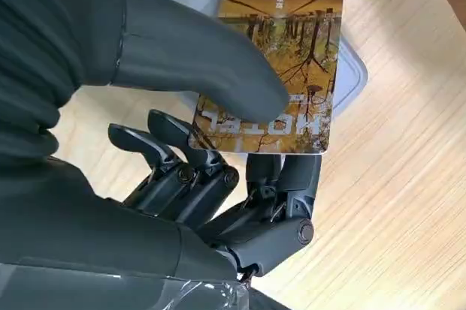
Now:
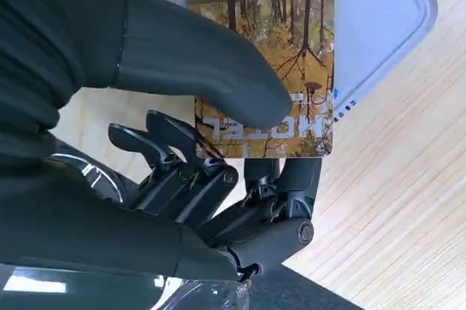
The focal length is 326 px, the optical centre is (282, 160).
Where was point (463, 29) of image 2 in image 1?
[385, 88]
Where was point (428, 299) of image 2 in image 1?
out of view
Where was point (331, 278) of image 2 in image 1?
[285, 293]
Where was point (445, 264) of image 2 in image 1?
[379, 276]
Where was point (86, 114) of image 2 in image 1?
[71, 142]
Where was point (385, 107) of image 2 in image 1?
[329, 144]
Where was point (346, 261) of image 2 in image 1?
[297, 276]
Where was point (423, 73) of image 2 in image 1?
[358, 119]
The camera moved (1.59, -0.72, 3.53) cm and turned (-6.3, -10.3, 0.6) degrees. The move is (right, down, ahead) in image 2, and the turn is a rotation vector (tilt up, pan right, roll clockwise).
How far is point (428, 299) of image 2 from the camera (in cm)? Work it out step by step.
Match in image 1: out of view, so can't triangulate
Estimated depth ~ 25.8 cm
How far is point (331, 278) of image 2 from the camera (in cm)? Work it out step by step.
Match in image 1: (285, 293)
Lens distortion: small
Corrected for the turn = (285, 293) rotated by (6.3, 10.3, -0.6) degrees = (344, 254)
Shift in y = 254 - 278 = -24 px
Pixels from centre = 254 - 160 = 94 px
Depth = (focal length * move down - pixels from centre * move ahead) / shift = (326 * (-0.72) - 94 * 3.53) / (-24) = (-234.72 - 331.82) / (-24) = -566.54 / (-24) = 23.6 cm
